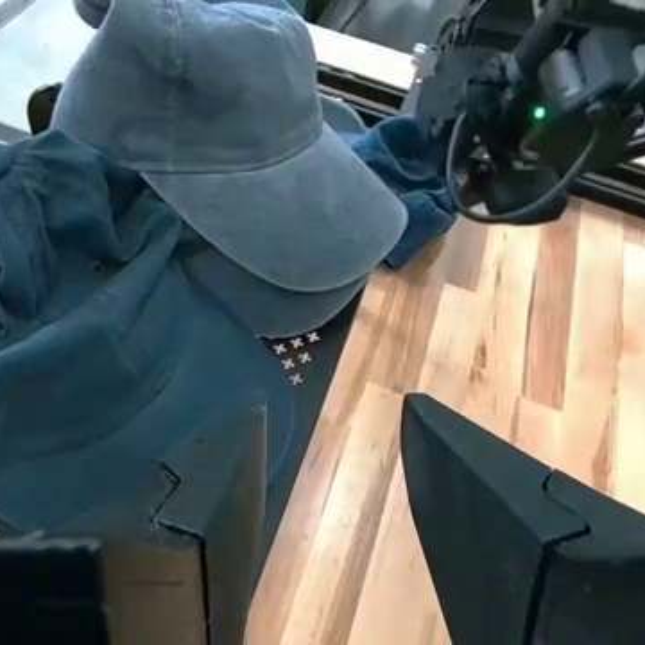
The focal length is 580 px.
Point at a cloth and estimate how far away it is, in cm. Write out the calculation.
Location: (396, 151)
Endpoints: (384, 120), (424, 244)
Size in pixels = sqrt((424 - 384)**2 + (244 - 120)**2) = 130 px
True size ~ 14.0 cm
Depth = focal length * true size / size in pixels = 580 * 14.0 / 130 = 62.5 cm
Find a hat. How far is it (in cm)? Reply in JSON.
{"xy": [54, 359], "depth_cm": 22.2}
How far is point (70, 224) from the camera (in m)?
0.243
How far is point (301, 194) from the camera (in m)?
0.305
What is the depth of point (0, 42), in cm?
201.1
